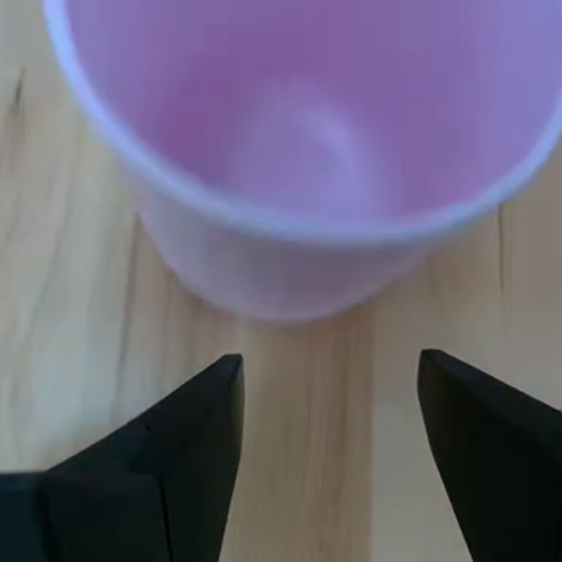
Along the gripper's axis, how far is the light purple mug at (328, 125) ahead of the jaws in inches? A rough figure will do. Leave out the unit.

3

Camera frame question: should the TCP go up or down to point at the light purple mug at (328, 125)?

up

